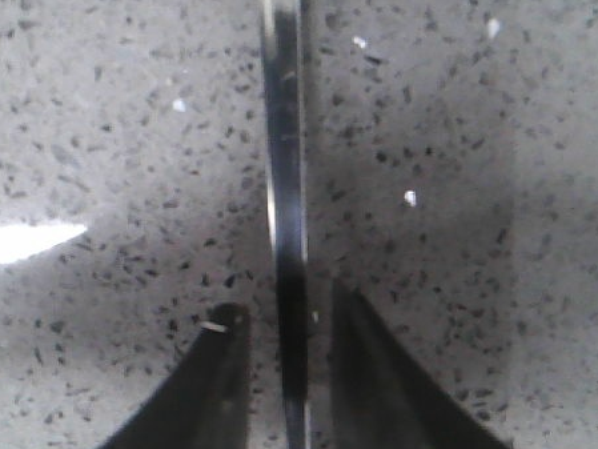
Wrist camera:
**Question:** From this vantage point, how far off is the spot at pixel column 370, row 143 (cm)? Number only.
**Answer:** 13.3

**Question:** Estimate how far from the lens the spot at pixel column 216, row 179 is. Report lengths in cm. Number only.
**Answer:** 12.9

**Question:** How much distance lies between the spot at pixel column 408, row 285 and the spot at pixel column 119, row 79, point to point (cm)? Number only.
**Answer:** 7.2

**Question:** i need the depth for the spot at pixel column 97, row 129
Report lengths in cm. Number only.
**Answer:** 12.4

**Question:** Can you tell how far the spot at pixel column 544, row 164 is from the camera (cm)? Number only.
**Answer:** 13.9

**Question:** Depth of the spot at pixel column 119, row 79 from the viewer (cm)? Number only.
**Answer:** 12.2

